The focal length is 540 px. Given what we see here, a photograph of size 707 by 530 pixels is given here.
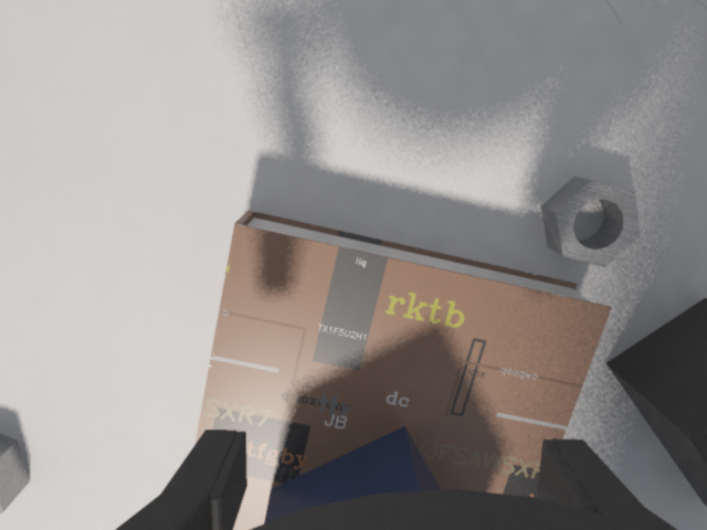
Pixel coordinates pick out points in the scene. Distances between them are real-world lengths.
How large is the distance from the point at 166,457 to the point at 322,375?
0.267 ft

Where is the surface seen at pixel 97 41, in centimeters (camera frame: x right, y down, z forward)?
(-8.0, -7.0, 16.8)

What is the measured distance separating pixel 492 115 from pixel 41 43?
0.475 ft

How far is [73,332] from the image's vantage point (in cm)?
19.2

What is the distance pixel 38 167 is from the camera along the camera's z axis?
177mm

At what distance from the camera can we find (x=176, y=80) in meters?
0.171

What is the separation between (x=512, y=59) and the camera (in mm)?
172

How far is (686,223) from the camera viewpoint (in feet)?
0.614

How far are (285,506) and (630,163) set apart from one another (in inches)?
6.28

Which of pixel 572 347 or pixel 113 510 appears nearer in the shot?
pixel 572 347

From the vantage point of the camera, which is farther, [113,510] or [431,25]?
[113,510]

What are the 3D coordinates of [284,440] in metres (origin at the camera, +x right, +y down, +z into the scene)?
(-0.023, 0.057, 0.176)

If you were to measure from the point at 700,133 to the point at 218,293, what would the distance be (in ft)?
0.569

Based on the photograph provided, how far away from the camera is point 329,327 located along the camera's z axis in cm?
16.6

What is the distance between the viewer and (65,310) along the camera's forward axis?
0.190m

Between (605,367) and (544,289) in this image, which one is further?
(605,367)

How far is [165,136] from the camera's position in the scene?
175mm
